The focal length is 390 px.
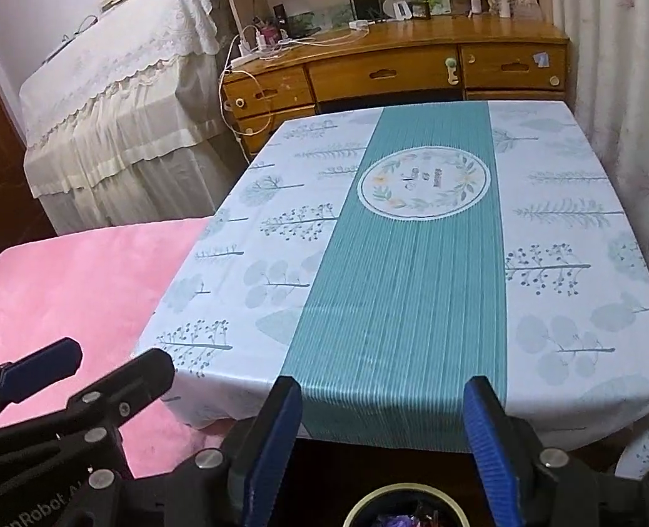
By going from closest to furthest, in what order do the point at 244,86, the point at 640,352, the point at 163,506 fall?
the point at 163,506 → the point at 640,352 → the point at 244,86

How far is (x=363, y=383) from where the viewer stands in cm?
38.2

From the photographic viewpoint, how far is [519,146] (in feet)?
1.99

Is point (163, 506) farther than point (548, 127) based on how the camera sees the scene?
No

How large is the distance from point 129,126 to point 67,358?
1660mm

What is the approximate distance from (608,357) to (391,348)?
239 millimetres

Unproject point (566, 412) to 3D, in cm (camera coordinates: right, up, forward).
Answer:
(23.5, -14.8, 30.1)

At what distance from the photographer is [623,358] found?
29.8cm

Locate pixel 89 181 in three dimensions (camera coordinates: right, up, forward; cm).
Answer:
(-130.5, 45.3, 177.9)

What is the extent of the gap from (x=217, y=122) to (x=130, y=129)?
0.43 m

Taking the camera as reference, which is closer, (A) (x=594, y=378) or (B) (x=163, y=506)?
(B) (x=163, y=506)

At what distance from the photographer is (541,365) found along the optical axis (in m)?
0.33

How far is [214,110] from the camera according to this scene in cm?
149.4

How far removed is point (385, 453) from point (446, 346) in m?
0.72

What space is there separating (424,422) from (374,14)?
163.1 cm

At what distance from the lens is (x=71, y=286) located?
3.261 ft

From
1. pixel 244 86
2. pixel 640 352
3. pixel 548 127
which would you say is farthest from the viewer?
pixel 244 86

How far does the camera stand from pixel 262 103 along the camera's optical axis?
1.38 m

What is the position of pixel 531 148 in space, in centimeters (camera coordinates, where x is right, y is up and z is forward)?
(36.4, 21.3, 59.3)

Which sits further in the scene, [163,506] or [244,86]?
[244,86]

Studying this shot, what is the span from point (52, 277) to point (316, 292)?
44.09 inches

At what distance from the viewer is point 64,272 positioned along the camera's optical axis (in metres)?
1.08

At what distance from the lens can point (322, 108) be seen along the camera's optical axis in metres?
1.34
